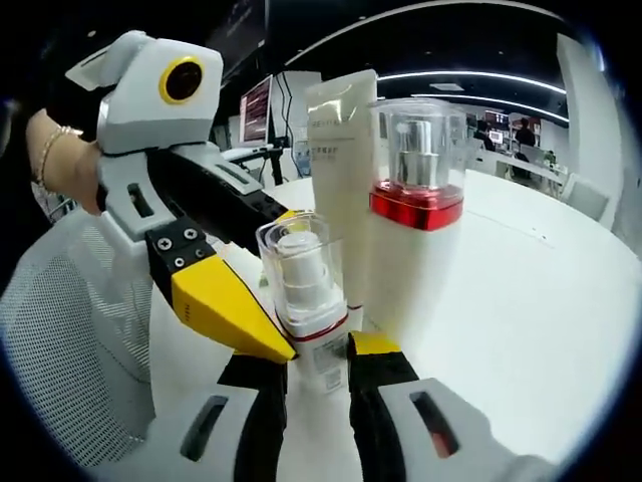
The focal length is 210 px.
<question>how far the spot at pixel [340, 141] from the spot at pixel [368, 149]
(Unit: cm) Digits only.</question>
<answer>1.7</answer>
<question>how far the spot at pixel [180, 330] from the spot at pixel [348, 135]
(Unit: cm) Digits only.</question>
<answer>23.8</answer>
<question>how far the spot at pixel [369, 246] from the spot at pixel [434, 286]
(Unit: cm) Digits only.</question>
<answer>3.7</answer>
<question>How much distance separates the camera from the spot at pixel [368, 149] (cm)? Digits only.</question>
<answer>9.9</answer>
